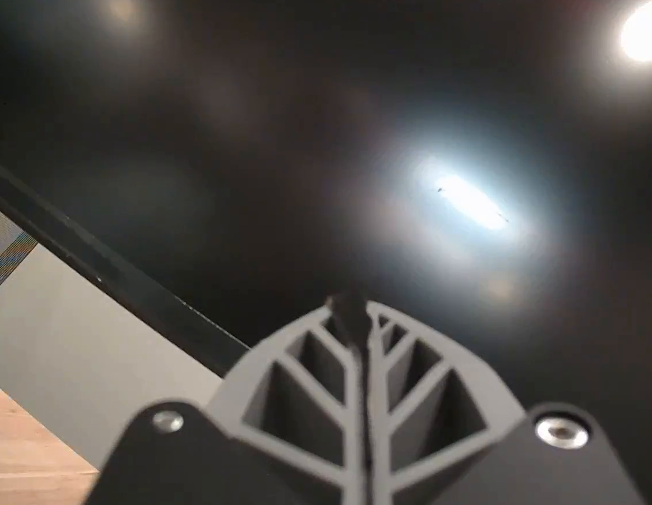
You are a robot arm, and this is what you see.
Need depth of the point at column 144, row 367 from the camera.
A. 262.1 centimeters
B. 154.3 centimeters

A

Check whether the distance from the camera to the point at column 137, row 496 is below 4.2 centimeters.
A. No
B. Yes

A

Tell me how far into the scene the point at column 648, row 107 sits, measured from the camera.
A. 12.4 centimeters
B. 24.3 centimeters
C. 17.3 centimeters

B

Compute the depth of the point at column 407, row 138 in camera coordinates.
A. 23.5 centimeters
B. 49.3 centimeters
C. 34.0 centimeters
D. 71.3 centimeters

A

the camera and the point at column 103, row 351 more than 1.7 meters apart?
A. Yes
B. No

A

